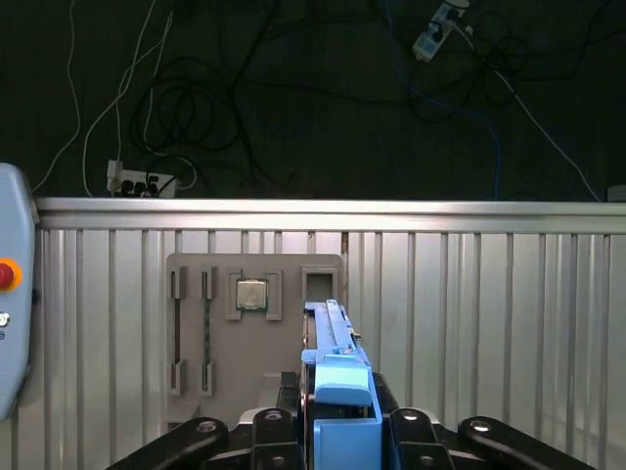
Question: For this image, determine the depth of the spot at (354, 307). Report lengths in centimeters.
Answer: Roughly 47 cm.

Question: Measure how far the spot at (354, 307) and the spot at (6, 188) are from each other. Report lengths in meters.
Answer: About 0.42 m apart.

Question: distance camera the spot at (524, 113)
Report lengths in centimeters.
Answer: It's about 129 cm away.

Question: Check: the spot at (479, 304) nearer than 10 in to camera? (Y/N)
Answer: N

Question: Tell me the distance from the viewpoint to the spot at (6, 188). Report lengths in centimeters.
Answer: Looks like 42 cm.

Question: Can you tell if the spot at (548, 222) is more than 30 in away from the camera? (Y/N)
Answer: N

